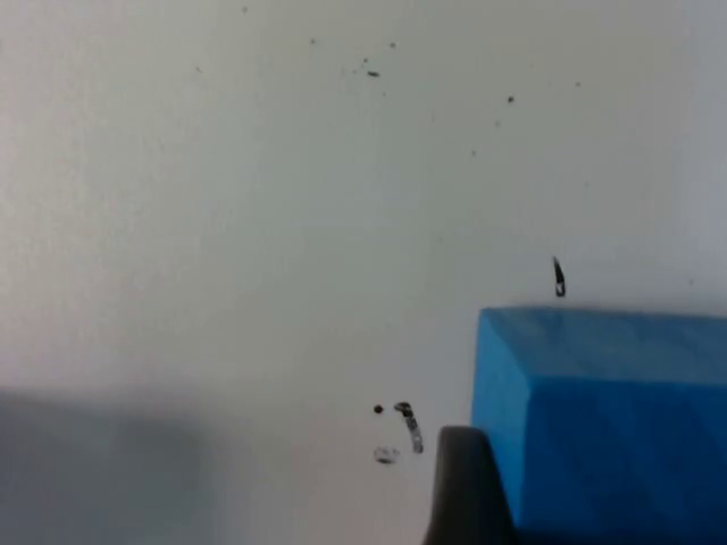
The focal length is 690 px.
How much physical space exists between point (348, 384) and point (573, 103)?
7.1cm

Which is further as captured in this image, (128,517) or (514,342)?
(128,517)

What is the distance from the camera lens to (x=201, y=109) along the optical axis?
0.471 feet

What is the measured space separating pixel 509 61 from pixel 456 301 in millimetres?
47

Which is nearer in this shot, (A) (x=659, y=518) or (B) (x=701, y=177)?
(A) (x=659, y=518)

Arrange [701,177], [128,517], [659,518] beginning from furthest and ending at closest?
[128,517] → [701,177] → [659,518]

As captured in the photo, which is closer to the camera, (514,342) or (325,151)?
(514,342)

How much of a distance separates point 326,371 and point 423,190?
0.141 feet

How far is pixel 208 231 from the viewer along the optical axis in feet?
0.481

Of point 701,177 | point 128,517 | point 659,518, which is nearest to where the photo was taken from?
point 659,518

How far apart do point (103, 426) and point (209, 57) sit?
0.084 metres

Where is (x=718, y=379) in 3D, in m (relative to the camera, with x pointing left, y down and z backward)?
(-0.045, 0.011, -0.087)

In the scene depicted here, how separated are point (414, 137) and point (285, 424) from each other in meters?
0.066

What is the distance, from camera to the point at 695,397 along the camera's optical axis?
0.086 metres

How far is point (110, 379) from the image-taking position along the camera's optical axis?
155mm

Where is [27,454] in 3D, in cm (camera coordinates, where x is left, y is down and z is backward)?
(7.7, 3.7, -16.0)

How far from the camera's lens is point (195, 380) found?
0.497ft

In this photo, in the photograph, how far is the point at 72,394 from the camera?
0.513 feet

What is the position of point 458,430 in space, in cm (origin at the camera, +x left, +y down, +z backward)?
(-1.6, 2.3, -11.6)

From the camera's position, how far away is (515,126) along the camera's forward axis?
13.4 cm

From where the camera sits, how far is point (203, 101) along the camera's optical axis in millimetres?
143

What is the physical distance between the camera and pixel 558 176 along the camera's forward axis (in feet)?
0.441

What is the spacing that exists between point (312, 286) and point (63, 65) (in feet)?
0.230
